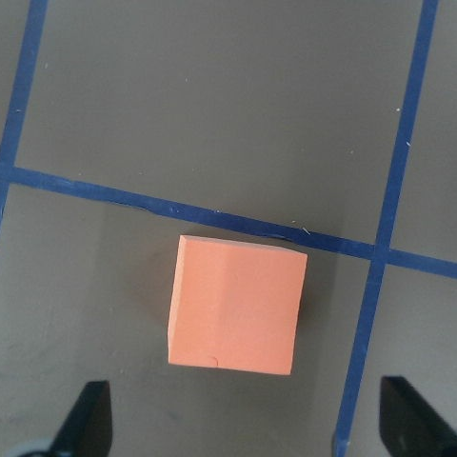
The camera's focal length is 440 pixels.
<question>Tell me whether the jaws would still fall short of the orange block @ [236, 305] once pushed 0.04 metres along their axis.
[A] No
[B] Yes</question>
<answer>B</answer>
